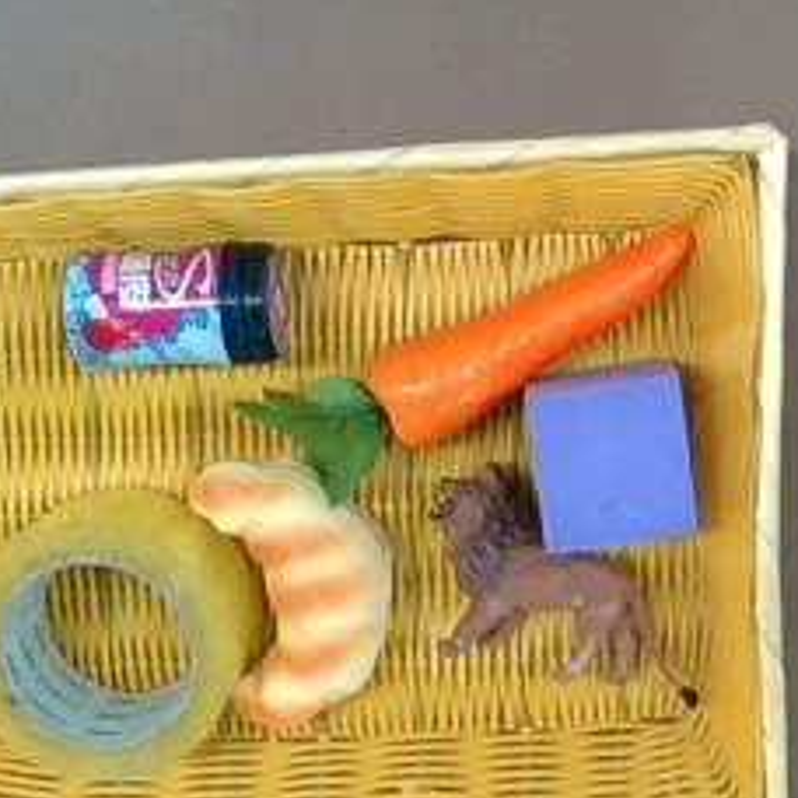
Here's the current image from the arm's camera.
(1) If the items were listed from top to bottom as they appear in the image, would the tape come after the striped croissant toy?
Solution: Yes
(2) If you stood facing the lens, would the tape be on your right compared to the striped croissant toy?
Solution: Yes
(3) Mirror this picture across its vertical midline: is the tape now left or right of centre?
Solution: Right
